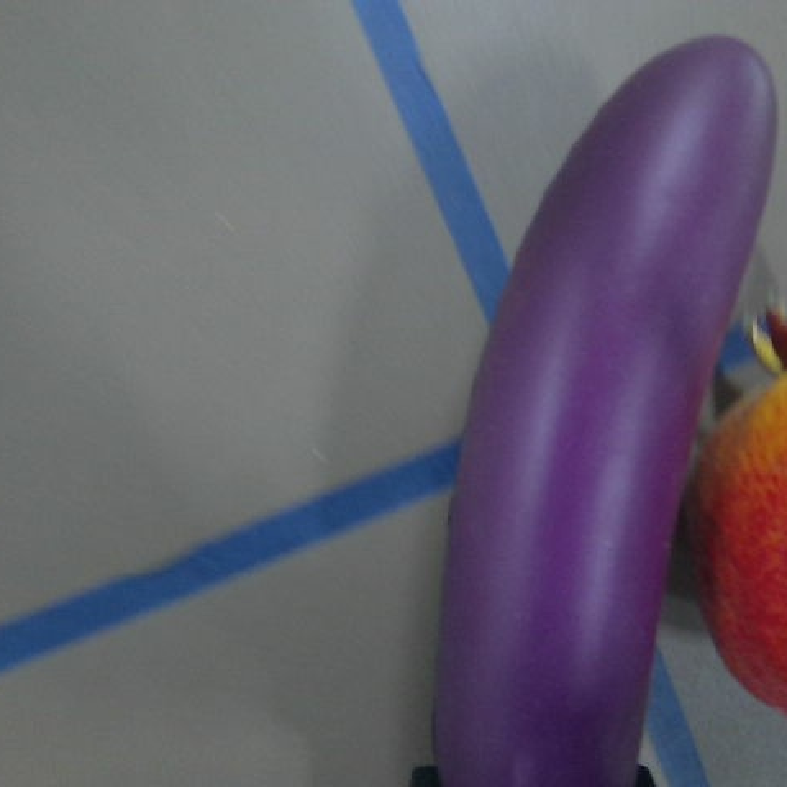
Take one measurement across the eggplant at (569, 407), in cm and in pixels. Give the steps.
True size ≈ 4.2 cm
Edge pixels: (474, 386), (693, 436)
Size in pixels = √((693 - 474)² + (436 - 386)²) = 225 px
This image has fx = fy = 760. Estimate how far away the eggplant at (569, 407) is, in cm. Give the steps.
Distance = focal length × true size / size in pixels = 760 × 4.2 / 225 = 14.2 cm
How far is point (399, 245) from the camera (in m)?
0.177
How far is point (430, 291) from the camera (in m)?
0.178
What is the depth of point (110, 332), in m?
0.171
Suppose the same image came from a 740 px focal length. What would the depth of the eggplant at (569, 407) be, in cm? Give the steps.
Distance = focal length × true size / size in pixels = 740 × 4.2 / 225 = 13.8 cm
